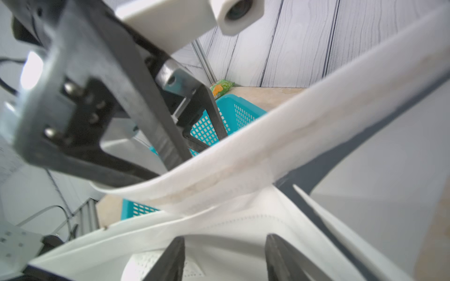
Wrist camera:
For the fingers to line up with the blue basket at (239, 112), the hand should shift four centimetres right.
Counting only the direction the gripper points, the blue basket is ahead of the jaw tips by twenty-nine centimetres.
